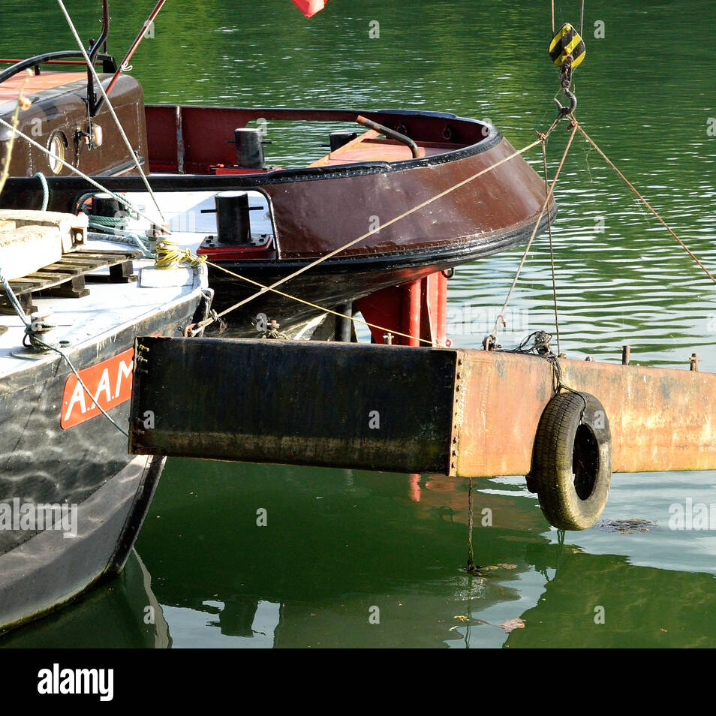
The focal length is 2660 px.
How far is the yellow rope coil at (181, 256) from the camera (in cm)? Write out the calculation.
Edge pixels: (154, 258), (205, 258)
Actual span ≈ 25.3 cm
Span in pixels = 205 - 154 = 51 px
Distance from the camera = focal length * actual span / span in pixels = 2660 * 25.3 / 51 = 1319.6 cm
